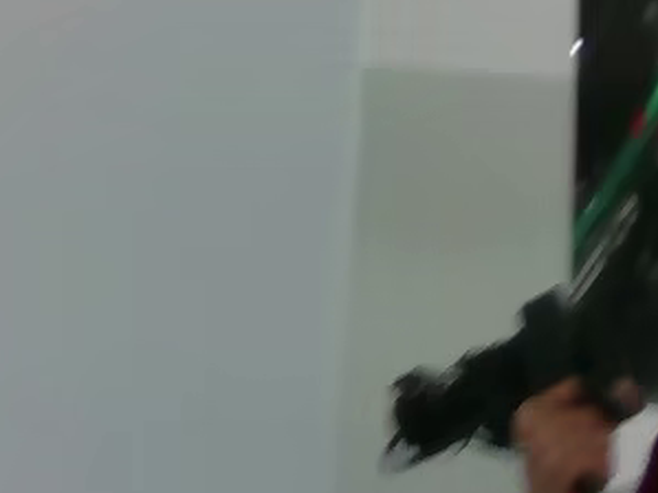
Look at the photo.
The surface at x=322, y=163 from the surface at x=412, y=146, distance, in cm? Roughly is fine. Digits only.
116

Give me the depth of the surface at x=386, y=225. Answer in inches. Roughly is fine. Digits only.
80

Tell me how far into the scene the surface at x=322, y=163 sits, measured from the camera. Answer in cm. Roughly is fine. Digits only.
92

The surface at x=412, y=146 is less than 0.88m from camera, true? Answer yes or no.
No

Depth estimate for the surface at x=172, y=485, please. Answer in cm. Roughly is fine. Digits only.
84

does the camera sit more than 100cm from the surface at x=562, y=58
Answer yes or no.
Yes

